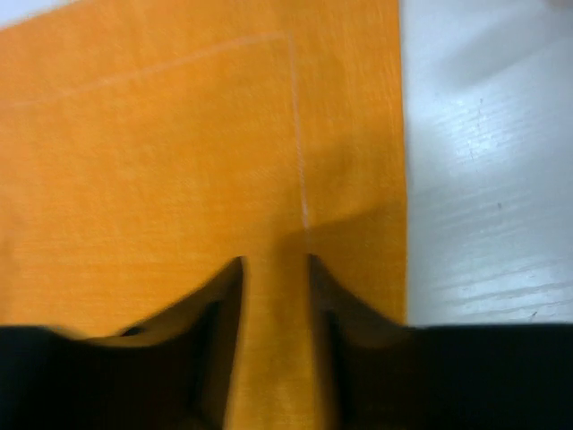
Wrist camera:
The distance between the camera and pixel x=482, y=94 comes out to 145mm.
Pixel x=353, y=204 lies at roughly 165mm from the camera.
The difference in camera distance, pixel x=208, y=171 minus pixel x=408, y=218, is 25mm.
The estimated distance from pixel x=408, y=218 to pixel x=302, y=297 is 64mm.
Looking through the camera, pixel x=272, y=31 is about 165mm away.
The distance between the camera and pixel x=418, y=308 comes out to 164mm.
